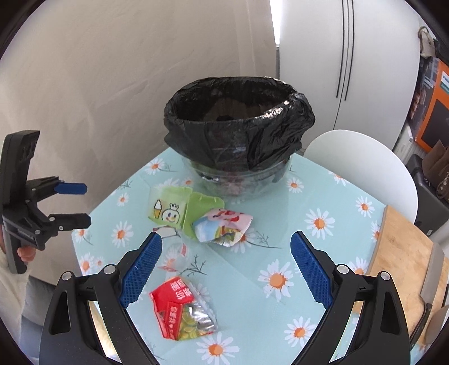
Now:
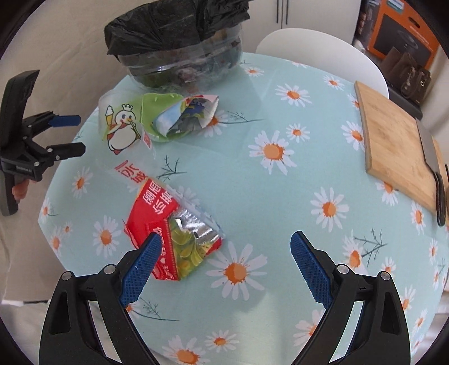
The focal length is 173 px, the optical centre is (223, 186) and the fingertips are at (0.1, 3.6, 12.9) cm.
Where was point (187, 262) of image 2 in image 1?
[186, 334]
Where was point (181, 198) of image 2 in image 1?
[198, 295]
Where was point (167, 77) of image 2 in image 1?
[214, 182]
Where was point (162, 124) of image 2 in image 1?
[199, 234]
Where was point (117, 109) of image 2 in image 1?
[165, 206]
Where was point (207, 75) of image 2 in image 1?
[249, 193]
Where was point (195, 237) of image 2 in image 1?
[197, 324]
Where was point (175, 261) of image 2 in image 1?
[179, 330]
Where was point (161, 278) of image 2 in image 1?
[166, 337]
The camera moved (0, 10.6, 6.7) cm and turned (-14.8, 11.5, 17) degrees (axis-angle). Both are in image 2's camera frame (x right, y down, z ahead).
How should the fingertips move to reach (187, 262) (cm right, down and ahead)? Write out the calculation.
Match in image 1: (186, 334)
Lens distortion: too large to triangulate
Depth by eye: about 16.1 cm
Right of the camera: about -3.7 cm
Down from the camera: about 7.7 cm
From the fingertips = (right, down, depth) - fingertips = (-3.7, 7.7, 16.1) - (0.1, 3.6, 12.9) = (-3.8, 4.1, 3.2) cm
Is that point where the fingertips would close? no
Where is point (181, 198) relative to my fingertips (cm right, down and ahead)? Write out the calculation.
Match in image 1: (198, 295)
Lens distortion: too large to triangulate
Depth by eye: about 19.3 cm
Right of the camera = (x - centre x) * depth / focal length = (181 - 223) * 19.3 / 173 = -4.7 cm
Down from the camera = (y - centre y) * depth / focal length = (198 - 186) * 19.3 / 173 = 1.3 cm
From the fingertips = (right, down, depth) - fingertips = (-4.7, 1.3, 19.3) - (0.1, 3.6, 12.9) = (-4.8, -2.3, 6.4) cm
Is that point where the fingertips would close? no
